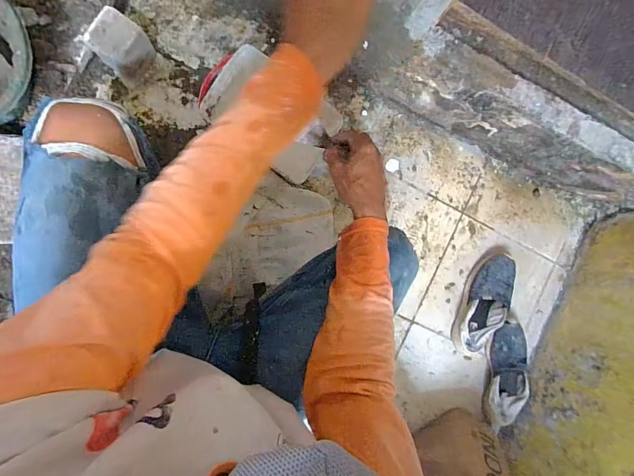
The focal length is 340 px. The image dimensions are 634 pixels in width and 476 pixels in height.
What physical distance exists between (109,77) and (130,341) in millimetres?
703

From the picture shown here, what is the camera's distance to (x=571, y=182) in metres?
0.812

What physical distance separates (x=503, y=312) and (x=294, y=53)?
76.7 centimetres

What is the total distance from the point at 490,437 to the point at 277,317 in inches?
25.18

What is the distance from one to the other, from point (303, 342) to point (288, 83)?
1.096ft

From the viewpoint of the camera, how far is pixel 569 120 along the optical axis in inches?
25.91

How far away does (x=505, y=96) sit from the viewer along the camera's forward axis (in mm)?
641

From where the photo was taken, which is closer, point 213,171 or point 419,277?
point 213,171

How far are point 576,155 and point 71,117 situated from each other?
0.888 m

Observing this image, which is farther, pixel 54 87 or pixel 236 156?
pixel 54 87

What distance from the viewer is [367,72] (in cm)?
73.9

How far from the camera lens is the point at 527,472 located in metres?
0.767

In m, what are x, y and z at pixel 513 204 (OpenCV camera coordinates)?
(0.508, -0.087, 0.869)

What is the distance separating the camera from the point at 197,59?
745mm

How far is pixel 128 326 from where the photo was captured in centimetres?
24.2

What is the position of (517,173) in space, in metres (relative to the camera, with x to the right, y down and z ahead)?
(0.510, -0.164, 0.857)

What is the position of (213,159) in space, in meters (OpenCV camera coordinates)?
(-0.096, -0.073, 0.312)

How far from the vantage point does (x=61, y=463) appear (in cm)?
18.2

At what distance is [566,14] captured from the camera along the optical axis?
27.22 inches

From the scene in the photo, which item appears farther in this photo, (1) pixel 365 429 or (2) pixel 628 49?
(2) pixel 628 49

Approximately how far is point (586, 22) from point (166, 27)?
88.4 cm

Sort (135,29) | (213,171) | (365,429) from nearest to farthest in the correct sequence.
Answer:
(213,171) → (365,429) → (135,29)

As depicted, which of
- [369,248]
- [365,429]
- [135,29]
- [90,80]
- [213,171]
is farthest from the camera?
[90,80]
